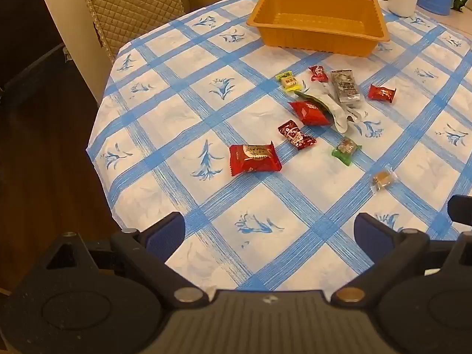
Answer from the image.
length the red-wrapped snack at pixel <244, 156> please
6.3 centimeters
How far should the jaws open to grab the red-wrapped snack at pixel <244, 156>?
3.4 centimeters
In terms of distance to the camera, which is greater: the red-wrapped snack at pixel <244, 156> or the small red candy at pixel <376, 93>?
The small red candy
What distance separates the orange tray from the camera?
62.0 centimeters
